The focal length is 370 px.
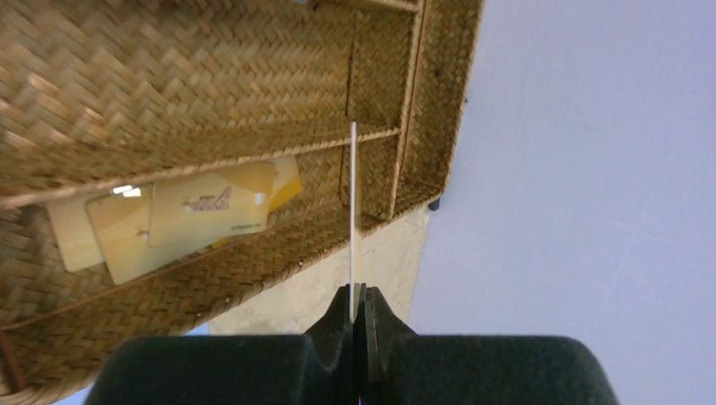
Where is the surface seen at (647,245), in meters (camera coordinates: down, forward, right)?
(0.040, 0.372, 0.291)

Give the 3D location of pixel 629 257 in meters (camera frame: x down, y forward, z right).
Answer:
(0.054, 0.384, 0.281)

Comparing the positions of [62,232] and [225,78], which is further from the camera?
[225,78]

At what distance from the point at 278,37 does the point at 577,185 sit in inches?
13.65

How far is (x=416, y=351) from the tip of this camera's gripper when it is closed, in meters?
0.115

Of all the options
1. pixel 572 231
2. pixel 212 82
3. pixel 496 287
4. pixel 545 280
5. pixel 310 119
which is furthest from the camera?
pixel 496 287

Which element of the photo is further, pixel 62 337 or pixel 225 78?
pixel 225 78

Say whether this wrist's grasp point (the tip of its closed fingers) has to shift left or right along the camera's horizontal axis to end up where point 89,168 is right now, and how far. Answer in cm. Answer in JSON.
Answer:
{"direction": "left", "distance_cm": 11.2}

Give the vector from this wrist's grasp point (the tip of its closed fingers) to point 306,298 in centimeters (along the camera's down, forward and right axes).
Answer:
(5.5, 21.8, -5.5)

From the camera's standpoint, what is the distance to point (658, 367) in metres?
0.385

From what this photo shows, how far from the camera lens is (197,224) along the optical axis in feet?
0.773

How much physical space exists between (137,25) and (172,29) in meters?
0.017

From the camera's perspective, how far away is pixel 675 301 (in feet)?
1.199

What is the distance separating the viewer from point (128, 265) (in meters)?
0.209

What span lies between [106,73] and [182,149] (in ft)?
0.156

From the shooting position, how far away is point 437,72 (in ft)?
1.177

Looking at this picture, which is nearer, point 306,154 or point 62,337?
point 62,337

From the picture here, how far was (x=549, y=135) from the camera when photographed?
1.352 feet

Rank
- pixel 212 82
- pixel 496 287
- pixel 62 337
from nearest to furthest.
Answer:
pixel 62 337
pixel 212 82
pixel 496 287

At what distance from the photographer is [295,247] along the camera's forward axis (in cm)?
27.2

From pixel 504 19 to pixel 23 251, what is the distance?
0.469 metres

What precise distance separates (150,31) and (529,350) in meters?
0.216

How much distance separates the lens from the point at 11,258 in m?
0.167

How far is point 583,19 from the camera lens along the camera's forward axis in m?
0.369

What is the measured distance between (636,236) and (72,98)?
0.473m

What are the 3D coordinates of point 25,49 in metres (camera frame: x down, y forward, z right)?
(-0.065, 0.149, -0.139)

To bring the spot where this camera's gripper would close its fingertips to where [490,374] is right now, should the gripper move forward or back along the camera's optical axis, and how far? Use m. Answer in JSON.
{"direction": "back", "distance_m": 0.115}
